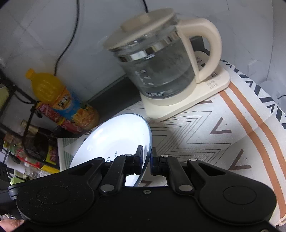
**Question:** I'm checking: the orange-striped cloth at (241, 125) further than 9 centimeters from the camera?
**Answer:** Yes

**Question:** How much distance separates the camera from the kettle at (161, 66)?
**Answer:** 21.4 centimeters

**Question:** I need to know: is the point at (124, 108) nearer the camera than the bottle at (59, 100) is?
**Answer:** No

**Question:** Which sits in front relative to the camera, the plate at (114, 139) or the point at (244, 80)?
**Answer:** The plate at (114, 139)

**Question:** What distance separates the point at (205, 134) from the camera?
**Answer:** 25.0 centimeters

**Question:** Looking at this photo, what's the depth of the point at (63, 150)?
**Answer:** 37.7 centimeters

